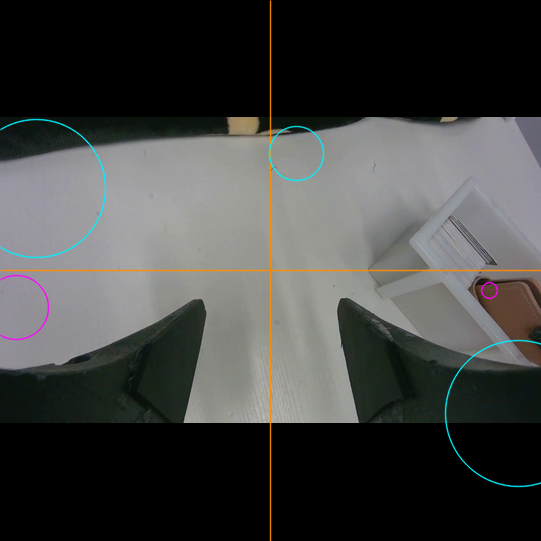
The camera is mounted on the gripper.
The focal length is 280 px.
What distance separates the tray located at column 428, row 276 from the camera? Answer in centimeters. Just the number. 22.2
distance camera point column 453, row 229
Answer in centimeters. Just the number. 23.9
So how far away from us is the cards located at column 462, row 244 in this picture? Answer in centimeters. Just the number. 23.8
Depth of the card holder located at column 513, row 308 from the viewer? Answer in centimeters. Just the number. 21.8
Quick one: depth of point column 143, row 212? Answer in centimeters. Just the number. 23.0
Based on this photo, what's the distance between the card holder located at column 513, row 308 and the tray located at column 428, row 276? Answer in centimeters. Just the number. 7.1
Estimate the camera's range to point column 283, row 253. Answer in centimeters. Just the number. 26.2
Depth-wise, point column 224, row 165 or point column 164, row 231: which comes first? point column 164, row 231
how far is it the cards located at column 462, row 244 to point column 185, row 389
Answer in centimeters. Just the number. 24.7
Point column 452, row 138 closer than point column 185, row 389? Nope.
